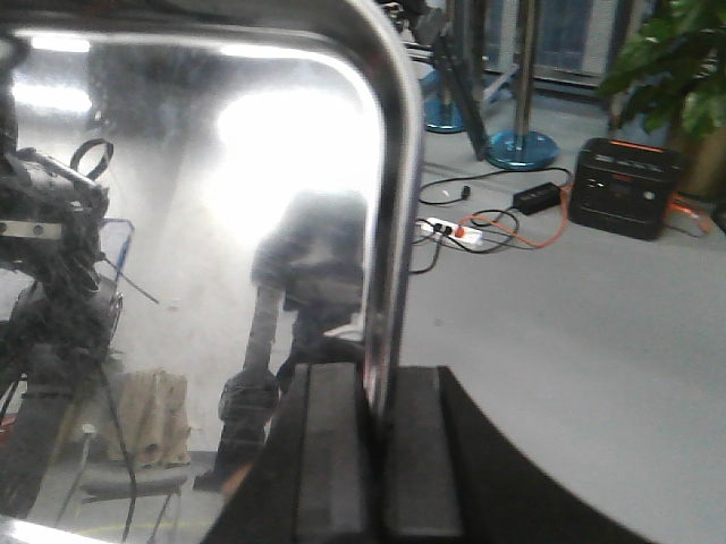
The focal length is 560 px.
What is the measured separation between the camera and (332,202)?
164mm

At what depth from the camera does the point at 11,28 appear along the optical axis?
0.19 metres

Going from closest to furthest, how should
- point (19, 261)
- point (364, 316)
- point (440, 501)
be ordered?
1. point (440, 501)
2. point (364, 316)
3. point (19, 261)

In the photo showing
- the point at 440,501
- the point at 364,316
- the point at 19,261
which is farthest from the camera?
the point at 19,261

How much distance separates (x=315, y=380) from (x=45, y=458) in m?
0.12

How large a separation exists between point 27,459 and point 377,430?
0.14 m

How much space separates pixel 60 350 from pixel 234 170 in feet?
0.27

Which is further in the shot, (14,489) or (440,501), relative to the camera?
(14,489)

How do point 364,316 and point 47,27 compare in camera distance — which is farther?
point 47,27

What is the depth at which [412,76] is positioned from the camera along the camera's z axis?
0.474ft

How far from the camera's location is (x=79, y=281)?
18.1 cm

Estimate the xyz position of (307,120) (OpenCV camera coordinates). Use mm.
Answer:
(-16, -40, 168)

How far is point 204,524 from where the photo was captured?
0.538 ft

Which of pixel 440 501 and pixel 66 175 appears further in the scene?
pixel 66 175

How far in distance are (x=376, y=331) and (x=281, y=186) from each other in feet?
0.20

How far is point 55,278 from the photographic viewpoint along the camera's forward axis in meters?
0.18

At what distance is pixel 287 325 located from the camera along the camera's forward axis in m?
0.17

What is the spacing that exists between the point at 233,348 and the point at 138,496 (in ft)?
0.17

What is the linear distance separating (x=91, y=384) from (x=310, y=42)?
0.13m

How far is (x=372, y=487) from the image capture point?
8.7 centimetres

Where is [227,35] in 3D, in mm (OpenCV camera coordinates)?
(-43, -69, 178)

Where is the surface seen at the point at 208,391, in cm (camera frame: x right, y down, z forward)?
(-4.7, 4.2, 17.2)

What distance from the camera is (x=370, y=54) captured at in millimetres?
156
